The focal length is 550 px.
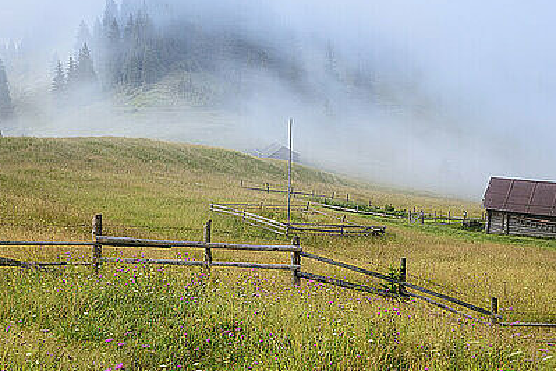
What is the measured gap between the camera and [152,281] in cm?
1036

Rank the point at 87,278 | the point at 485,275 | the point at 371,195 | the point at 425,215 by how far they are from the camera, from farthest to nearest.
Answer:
1. the point at 371,195
2. the point at 425,215
3. the point at 485,275
4. the point at 87,278

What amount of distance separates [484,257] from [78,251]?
20193 millimetres

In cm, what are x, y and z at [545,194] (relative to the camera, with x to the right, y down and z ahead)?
(2271, 74, 4742)

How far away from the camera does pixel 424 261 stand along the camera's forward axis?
2472 centimetres

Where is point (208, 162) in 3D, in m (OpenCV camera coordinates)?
(-9.51, -3.16, 75.52)

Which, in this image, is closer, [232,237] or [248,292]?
[248,292]

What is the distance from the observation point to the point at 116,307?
29.3 feet

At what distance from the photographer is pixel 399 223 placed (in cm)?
4407

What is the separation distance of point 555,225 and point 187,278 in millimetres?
43147

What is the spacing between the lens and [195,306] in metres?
9.07

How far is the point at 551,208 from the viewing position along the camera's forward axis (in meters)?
46.2

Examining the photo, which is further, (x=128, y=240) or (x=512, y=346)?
(x=128, y=240)

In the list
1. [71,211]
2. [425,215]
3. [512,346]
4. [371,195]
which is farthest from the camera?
[371,195]

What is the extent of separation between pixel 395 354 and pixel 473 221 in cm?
4606

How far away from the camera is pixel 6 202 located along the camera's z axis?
26.2 m

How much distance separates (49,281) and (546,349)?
852 centimetres

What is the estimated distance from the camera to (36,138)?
62.5 metres

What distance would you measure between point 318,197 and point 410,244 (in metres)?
24.9

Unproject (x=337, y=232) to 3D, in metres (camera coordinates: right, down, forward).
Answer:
(3.48, 2.70, 32.55)

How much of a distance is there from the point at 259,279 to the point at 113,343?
4821mm

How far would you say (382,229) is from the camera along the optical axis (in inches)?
1365

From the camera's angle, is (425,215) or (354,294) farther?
(425,215)
